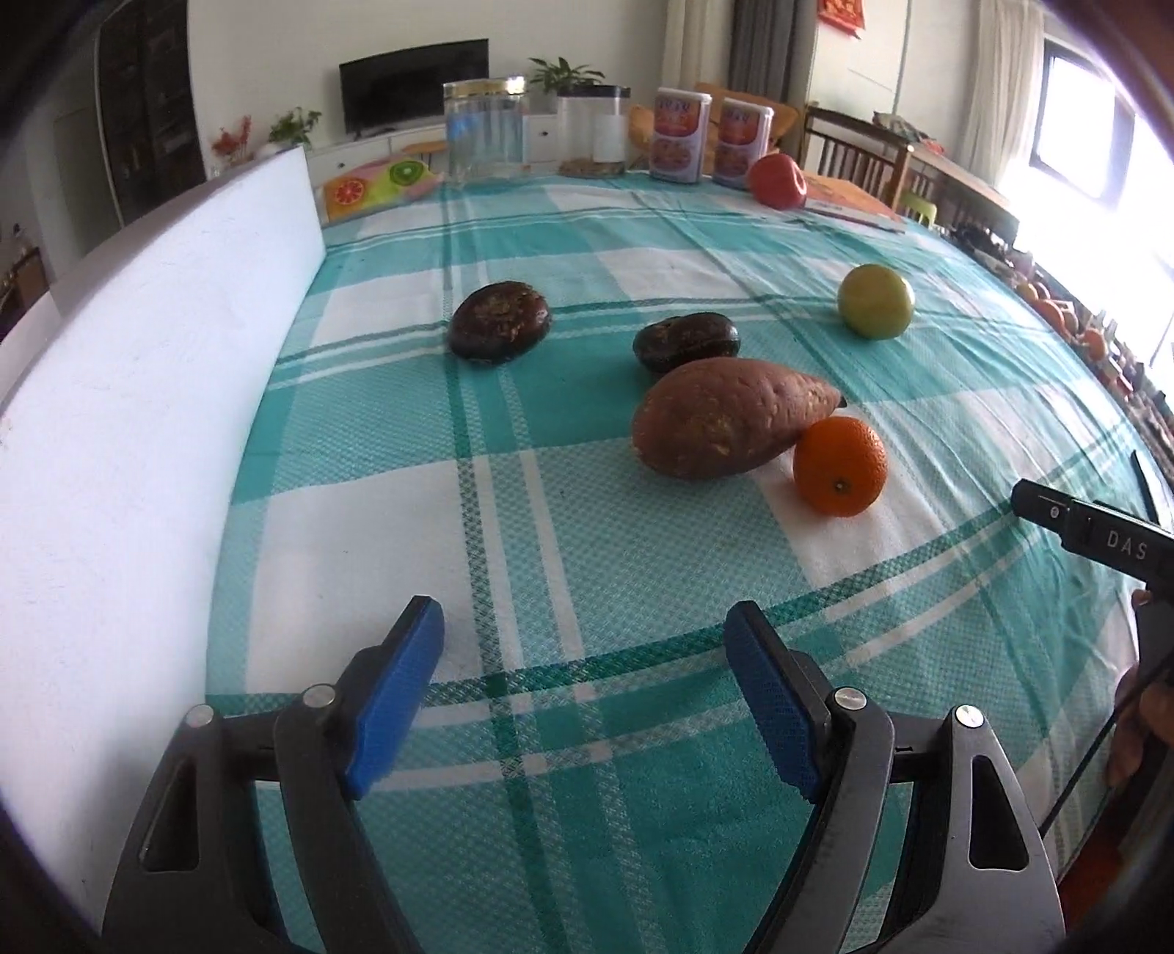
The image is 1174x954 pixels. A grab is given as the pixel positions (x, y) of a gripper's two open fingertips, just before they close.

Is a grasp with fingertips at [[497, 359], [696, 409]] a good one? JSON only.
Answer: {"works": false, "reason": "finger_hits_object"}

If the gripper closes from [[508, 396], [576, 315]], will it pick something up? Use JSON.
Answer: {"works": false, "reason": "slips"}

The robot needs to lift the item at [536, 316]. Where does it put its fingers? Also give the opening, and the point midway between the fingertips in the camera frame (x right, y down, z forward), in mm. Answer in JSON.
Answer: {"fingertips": [[439, 316], [572, 365]], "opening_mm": 79, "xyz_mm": [-37, -66, 192]}

